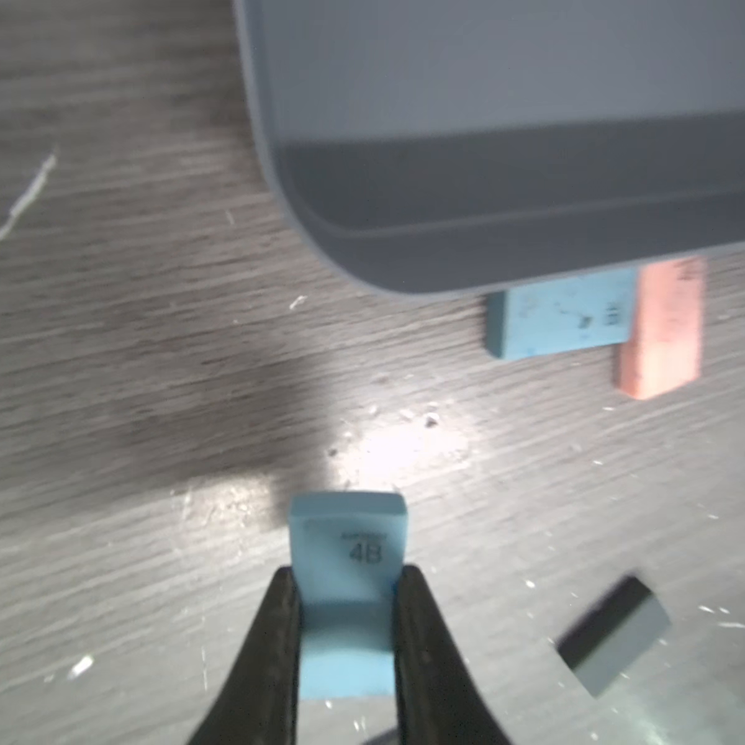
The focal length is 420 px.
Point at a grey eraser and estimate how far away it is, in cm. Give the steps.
Location: (616, 632)
Edge pixels: (574, 672), (654, 596)
Span in pixels = sqrt((654 - 574)^2 + (672 - 596)^2) = 110 px
True span: about 4.3 cm
Distance = focal length * true span / span in pixels = 420 * 4.3 / 110 = 16.4 cm
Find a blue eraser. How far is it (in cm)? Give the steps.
Location: (567, 314)
Edge pixels: (487, 326), (635, 303)
Span in pixels = sqrt((635 - 487)^2 + (326 - 303)^2) = 150 px
True span: about 4.6 cm
Distance = focal length * true span / span in pixels = 420 * 4.6 / 150 = 12.9 cm
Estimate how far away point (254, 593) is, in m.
0.126
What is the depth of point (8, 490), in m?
0.100
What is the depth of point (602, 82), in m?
0.110
